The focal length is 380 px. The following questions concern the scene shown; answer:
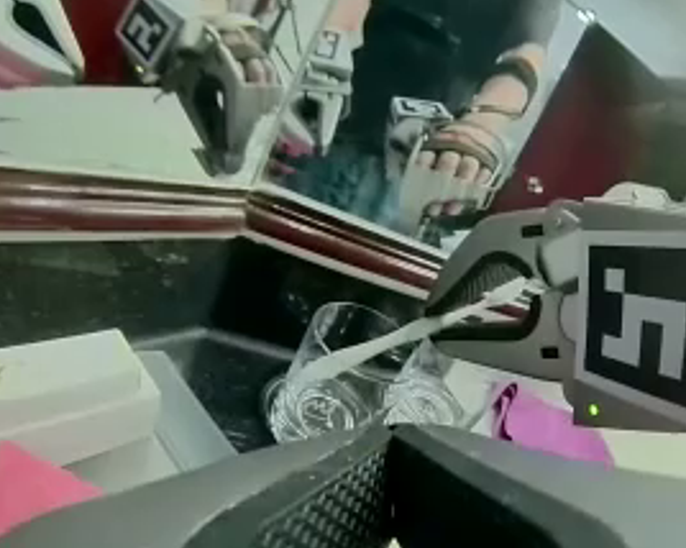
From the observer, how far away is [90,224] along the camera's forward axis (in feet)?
0.653

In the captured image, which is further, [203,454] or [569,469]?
[203,454]

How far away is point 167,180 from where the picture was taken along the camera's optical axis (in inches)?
8.86

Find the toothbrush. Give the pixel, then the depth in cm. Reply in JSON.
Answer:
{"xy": [415, 334], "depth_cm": 26.1}

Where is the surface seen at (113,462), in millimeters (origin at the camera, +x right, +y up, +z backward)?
(-107, -89, -164)

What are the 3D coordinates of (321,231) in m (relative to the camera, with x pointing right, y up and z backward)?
(-0.017, 0.032, -0.294)

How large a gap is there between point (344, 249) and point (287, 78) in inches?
5.25

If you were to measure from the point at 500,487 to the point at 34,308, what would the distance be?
0.250 meters

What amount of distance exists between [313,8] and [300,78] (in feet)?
0.155

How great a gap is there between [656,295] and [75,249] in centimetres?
27.5

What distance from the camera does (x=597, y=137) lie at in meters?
1.627

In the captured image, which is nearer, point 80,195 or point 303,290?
point 80,195

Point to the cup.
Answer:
(341, 387)

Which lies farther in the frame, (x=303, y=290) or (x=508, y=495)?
(x=303, y=290)

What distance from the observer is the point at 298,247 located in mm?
294

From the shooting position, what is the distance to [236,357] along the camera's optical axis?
315mm

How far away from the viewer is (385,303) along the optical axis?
0.331m

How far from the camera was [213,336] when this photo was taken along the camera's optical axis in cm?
32.1

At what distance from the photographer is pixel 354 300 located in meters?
0.326
